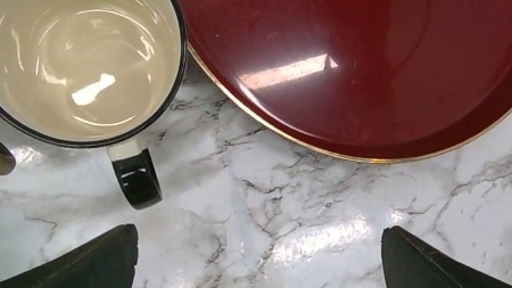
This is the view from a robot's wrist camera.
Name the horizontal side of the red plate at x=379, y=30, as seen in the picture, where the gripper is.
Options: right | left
left
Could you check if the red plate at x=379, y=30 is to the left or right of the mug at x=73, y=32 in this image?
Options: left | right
right
